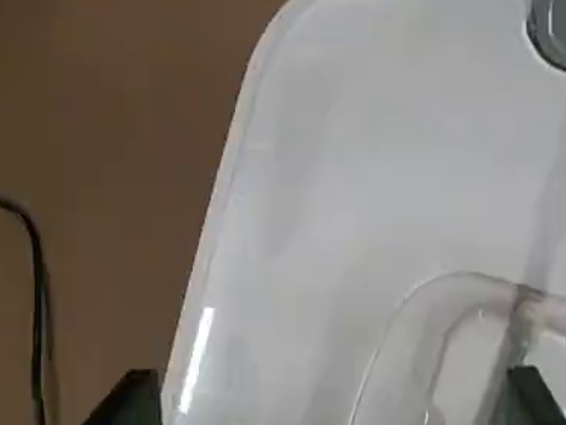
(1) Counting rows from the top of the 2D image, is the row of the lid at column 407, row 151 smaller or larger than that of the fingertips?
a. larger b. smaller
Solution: b. smaller
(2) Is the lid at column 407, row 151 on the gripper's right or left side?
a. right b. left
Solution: a. right
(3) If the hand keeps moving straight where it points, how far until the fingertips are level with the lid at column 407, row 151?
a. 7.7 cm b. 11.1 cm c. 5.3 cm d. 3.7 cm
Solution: c. 5.3 cm
